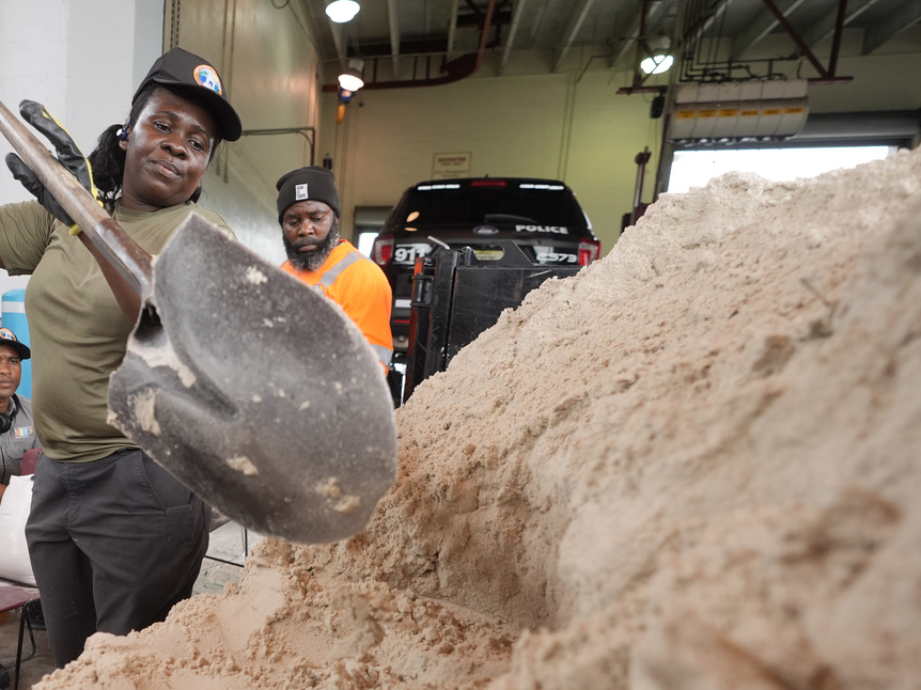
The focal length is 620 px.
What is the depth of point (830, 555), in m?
0.463
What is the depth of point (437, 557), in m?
0.826
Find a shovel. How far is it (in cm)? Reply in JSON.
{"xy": [237, 372], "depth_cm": 70.2}
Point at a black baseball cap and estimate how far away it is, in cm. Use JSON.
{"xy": [197, 83], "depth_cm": 106.9}
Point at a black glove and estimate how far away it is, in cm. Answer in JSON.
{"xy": [64, 157], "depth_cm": 110.8}
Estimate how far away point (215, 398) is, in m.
0.712
